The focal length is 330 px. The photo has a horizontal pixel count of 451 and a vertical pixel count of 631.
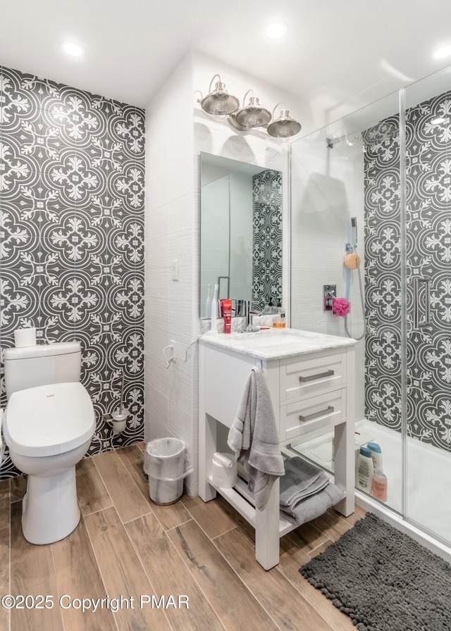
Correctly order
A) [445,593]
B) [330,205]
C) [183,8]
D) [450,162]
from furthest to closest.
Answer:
[330,205]
[450,162]
[183,8]
[445,593]

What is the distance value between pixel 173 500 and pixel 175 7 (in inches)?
95.6

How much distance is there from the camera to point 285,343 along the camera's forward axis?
67.7 inches

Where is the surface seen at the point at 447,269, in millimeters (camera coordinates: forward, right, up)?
(1848, 1248, 260)

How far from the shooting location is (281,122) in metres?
1.89

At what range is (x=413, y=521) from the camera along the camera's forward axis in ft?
5.07

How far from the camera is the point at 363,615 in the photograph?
3.75ft

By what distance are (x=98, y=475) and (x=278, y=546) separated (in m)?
1.21

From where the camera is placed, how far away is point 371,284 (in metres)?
2.21

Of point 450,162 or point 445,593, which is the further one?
point 450,162

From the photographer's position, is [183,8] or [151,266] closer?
[183,8]

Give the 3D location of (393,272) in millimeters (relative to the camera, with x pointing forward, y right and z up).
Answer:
(2055, 1052, 271)

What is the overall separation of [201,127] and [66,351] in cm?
149

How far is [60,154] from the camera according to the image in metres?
2.07

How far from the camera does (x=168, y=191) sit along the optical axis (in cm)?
206

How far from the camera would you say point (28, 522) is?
152 centimetres

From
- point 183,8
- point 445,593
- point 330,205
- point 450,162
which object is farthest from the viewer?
point 330,205

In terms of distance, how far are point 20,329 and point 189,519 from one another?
56.0 inches

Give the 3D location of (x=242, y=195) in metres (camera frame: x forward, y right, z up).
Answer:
(1.95, 0.10, 0.71)

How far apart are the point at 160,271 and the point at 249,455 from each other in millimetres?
1328

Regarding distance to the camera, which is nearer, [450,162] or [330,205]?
[450,162]

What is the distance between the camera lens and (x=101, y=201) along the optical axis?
223 cm

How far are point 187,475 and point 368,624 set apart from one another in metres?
1.02
